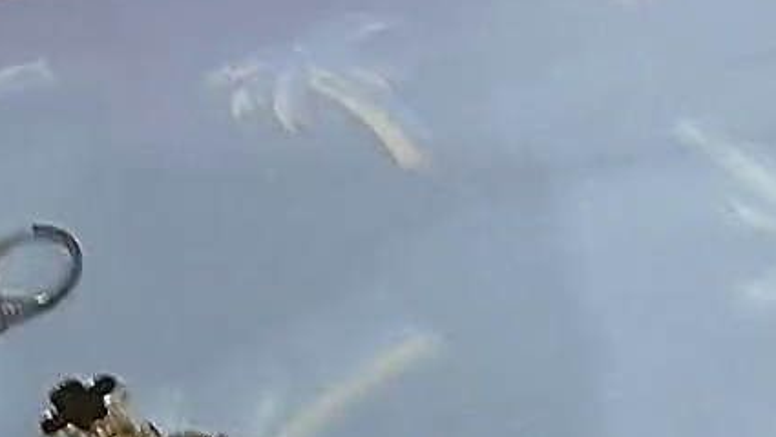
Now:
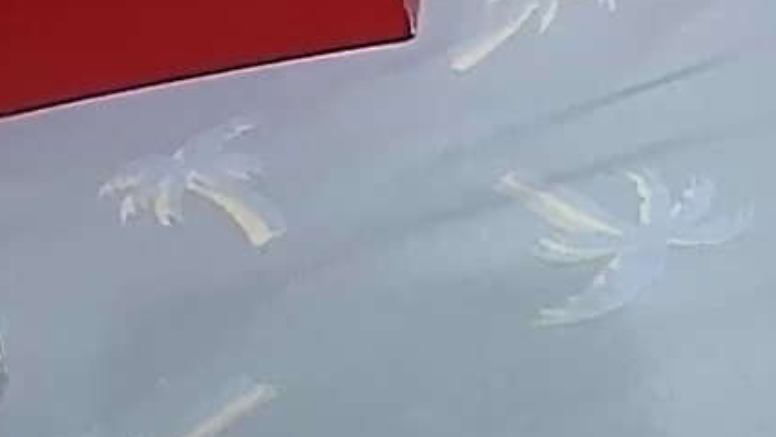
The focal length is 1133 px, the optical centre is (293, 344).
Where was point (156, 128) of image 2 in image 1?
[267, 15]
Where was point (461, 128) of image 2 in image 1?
[626, 62]
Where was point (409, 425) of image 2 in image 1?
[600, 400]
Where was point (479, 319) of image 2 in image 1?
[668, 285]
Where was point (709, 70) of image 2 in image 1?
out of view
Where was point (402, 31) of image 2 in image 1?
out of view
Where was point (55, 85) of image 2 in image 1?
out of view
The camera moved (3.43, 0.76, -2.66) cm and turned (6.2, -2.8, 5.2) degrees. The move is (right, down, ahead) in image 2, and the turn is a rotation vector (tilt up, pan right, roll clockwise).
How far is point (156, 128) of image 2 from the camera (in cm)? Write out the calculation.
In image 1: (267, 15)
Lens distortion: too large to triangulate
Depth ≈ 27.2 cm
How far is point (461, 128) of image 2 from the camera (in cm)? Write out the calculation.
In image 1: (626, 62)
Lens distortion: too large to triangulate
Depth ≈ 23.4 cm
